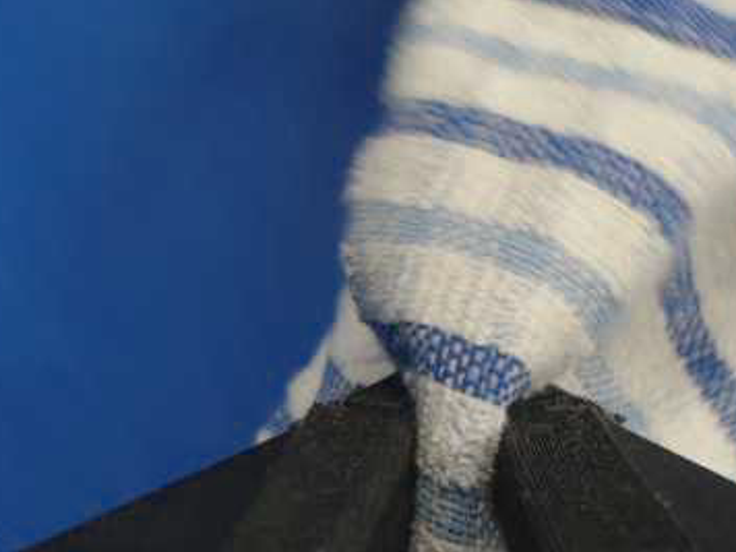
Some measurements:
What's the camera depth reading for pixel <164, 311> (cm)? 24.8 centimetres.
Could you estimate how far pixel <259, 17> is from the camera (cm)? 26.2 centimetres.
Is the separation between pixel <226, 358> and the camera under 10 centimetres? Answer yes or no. No.
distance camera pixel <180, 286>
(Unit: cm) 24.9 centimetres.
